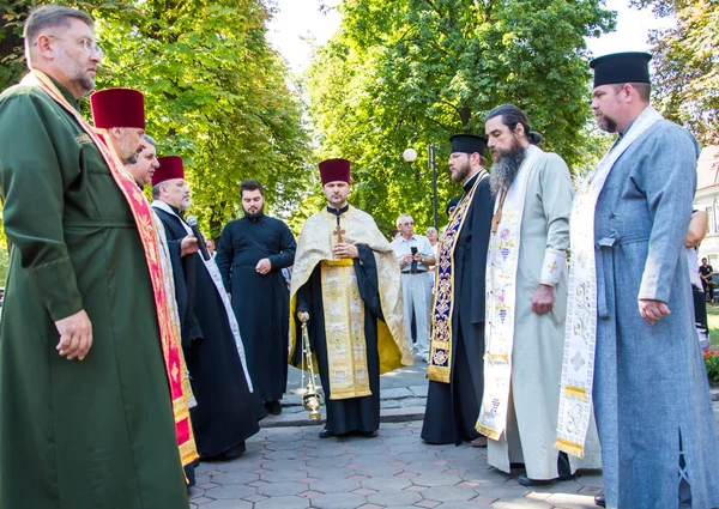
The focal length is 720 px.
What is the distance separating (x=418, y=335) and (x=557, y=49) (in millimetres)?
13029

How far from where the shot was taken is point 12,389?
8.82ft

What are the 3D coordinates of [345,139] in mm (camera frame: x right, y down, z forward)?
(-516, -4307, 27031)

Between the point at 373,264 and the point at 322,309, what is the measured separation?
0.62 m

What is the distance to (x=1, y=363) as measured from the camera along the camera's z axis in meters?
2.71

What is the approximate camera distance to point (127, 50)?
13.4 m

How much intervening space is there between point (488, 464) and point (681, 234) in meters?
2.40

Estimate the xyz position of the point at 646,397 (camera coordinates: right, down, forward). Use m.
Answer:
(1.36, 0.68, 3.43)

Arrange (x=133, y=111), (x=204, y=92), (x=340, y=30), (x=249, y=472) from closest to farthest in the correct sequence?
(x=133, y=111) → (x=249, y=472) → (x=204, y=92) → (x=340, y=30)

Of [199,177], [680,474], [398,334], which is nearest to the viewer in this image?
[680,474]

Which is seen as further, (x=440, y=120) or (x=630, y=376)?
(x=440, y=120)

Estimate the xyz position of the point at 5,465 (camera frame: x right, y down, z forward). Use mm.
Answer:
(-1304, 776, 2658)

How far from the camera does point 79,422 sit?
8.73 ft

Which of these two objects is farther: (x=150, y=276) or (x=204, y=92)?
(x=204, y=92)

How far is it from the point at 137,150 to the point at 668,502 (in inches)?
130

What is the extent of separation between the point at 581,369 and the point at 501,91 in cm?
1820

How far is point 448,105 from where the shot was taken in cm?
2309

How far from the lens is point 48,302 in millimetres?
2590

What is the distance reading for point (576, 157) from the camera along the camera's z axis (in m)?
23.2

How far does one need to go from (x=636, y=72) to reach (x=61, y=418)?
10.2 feet

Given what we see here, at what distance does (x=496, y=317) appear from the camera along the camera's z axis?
188 inches

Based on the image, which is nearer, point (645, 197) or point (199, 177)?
point (645, 197)

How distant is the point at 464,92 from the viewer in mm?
21000
